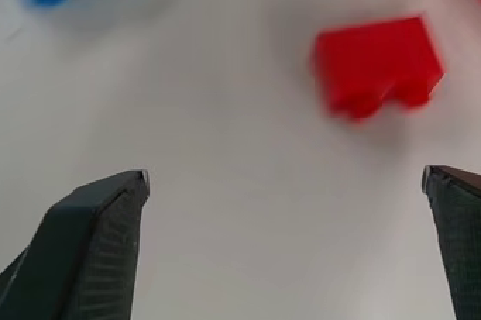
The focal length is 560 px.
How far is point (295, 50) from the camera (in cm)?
17.1
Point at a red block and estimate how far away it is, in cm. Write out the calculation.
Position in the image: (378, 65)
Endpoints: (369, 23), (386, 104)
Span in pixels = sqrt((386 - 369)**2 + (104 - 23)**2) = 83 px
Real span ~ 2.4 cm
Depth = focal length * real span / span in pixels = 560 * 2.4 / 83 = 16.2 cm
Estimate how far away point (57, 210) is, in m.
0.076
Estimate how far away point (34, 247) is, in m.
0.070
